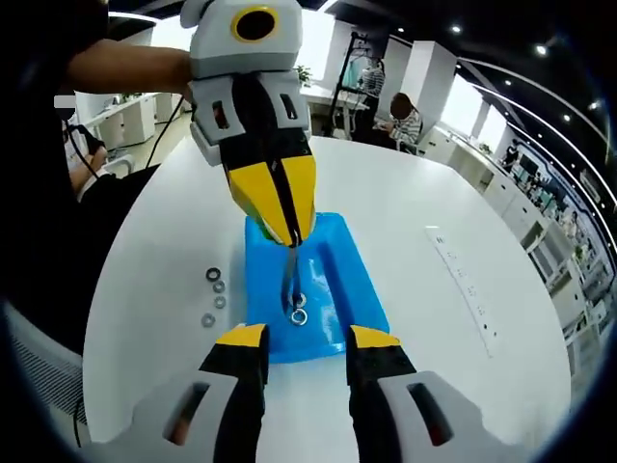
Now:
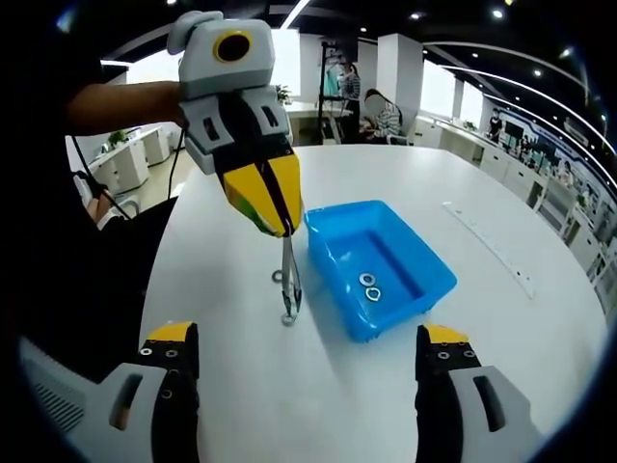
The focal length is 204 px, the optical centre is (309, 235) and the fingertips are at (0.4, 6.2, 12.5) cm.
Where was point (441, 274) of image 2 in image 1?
[374, 311]
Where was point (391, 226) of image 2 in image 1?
[343, 245]
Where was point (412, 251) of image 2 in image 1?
[355, 280]
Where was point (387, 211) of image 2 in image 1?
[342, 228]
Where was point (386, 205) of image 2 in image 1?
[343, 221]
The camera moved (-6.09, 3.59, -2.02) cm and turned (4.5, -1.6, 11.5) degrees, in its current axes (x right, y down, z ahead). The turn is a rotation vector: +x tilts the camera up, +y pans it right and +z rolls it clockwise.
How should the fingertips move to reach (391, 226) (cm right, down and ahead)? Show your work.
Match in image 1: (343, 245)
Lens distortion: too large to triangulate
Estimated depth ~ 26.5 cm
Right of the camera ~ 11.4 cm
Down from the camera ~ -1.3 cm
Offset = (right, down, depth) - fingertips = (11.4, -1.3, 26.5) - (0.4, 6.2, 12.5) = (11.0, -7.5, 14.0) cm
Between the fingers? no
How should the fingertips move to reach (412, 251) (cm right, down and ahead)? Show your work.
Match in image 1: (355, 280)
Lens distortion: too large to triangulate
Estimated depth ~ 23.1 cm
Right of the camera ~ 12.8 cm
Down from the camera ~ 1.9 cm
Offset = (right, down, depth) - fingertips = (12.8, 1.9, 23.1) - (0.4, 6.2, 12.5) = (12.4, -4.3, 10.6) cm
Between the fingers? no
